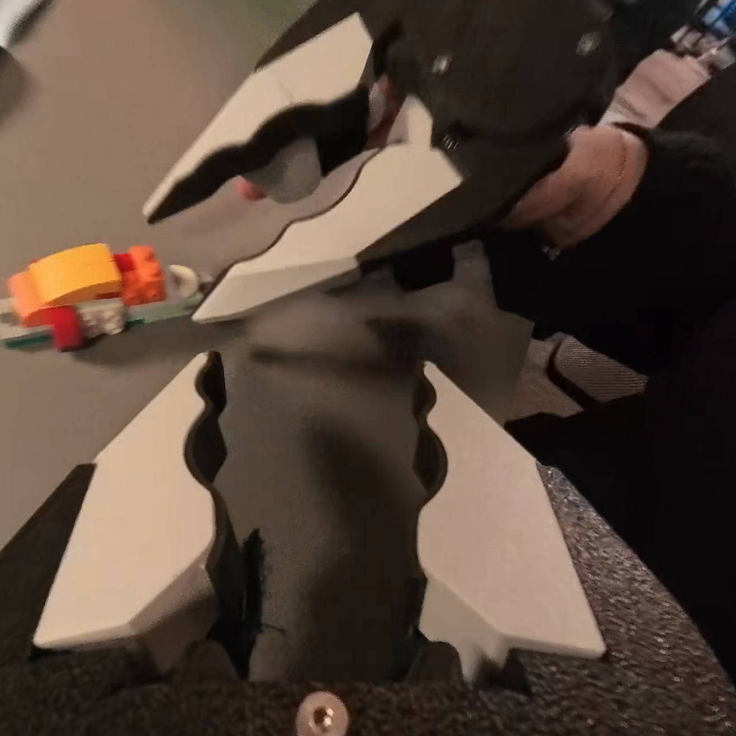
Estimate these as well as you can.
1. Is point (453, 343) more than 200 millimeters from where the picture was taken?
Yes.
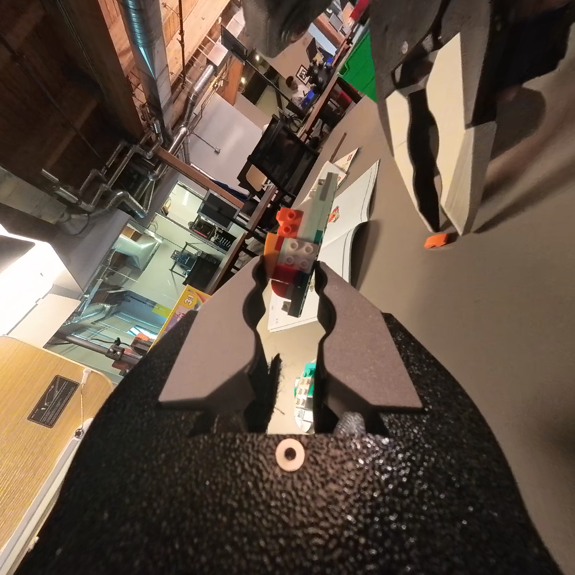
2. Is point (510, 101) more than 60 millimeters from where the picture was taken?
Yes.
